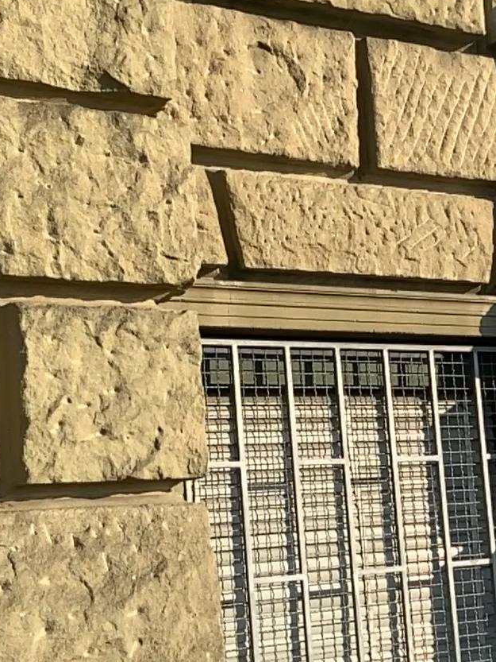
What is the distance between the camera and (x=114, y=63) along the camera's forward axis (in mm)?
3365

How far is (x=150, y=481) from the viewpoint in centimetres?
314

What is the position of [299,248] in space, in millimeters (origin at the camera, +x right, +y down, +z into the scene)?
(162, -257, 3994)

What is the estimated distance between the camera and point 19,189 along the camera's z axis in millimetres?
3130

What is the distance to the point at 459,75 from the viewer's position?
4416 mm

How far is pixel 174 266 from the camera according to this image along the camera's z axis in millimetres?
3344

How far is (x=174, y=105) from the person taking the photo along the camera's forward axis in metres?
3.55

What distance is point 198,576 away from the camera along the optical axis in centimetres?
315

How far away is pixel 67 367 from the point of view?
308cm

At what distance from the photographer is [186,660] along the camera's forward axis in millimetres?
3084
